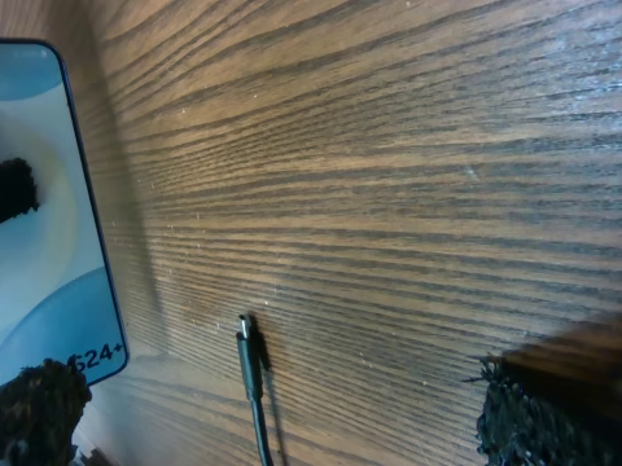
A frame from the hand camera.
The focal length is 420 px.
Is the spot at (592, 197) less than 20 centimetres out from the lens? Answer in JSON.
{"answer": true}
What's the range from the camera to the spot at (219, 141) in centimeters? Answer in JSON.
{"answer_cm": 14.5}
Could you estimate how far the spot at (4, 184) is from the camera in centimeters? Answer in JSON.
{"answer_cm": 15.5}
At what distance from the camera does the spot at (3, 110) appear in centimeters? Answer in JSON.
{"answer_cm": 15.6}
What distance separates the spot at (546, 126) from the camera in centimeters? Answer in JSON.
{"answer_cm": 7.9}
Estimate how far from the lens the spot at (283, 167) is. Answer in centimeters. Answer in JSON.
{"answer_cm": 12.8}
